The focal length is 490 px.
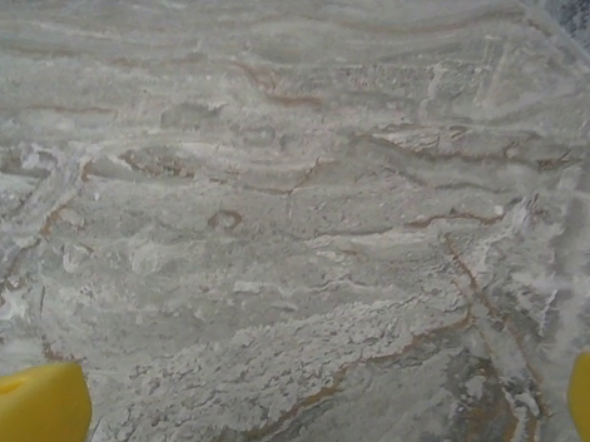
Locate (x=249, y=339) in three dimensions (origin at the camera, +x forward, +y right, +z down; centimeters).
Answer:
(18.2, -1.6, 4.3)

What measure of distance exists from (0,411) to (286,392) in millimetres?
106

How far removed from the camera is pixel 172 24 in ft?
1.071

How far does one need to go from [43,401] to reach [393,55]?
275 millimetres

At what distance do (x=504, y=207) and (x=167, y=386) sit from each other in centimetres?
16.1

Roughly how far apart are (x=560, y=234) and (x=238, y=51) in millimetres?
212

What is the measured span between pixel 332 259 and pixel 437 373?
2.38 inches

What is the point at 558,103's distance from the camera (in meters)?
0.270

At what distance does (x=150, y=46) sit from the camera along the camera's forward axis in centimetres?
30.9

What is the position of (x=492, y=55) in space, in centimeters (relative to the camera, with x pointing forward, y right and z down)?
(30.2, 12.7, -10.6)

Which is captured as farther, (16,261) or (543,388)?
(16,261)

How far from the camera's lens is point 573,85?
28.0cm

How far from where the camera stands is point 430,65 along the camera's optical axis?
0.294m

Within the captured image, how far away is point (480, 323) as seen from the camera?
7.24 inches

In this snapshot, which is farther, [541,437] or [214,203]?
[214,203]

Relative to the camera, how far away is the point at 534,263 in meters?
0.201

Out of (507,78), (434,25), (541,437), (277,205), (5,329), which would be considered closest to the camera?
(541,437)

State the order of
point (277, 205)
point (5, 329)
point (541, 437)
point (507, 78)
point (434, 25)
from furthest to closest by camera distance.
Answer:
point (434, 25)
point (507, 78)
point (277, 205)
point (5, 329)
point (541, 437)

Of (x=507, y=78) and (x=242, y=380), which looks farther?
(x=507, y=78)

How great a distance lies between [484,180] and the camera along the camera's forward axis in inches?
9.10

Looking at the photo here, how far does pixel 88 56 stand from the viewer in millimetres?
302

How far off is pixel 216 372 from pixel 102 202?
10.0cm

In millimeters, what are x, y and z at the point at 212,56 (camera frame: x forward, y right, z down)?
(301, -51, -102)
